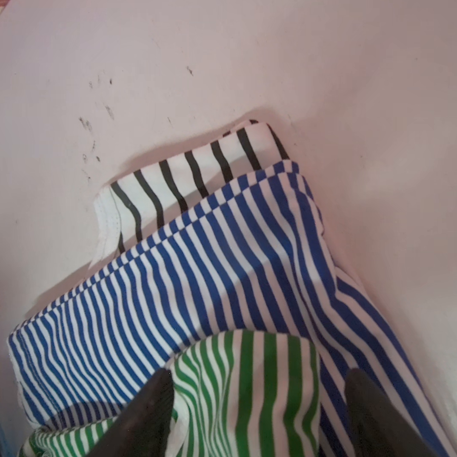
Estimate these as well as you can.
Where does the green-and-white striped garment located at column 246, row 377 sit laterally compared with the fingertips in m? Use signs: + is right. -0.005
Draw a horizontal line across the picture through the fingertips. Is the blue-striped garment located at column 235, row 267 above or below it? Above
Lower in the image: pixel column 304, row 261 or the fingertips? The fingertips
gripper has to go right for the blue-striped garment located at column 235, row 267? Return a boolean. False
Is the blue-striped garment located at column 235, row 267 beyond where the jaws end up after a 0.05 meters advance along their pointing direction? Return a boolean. True
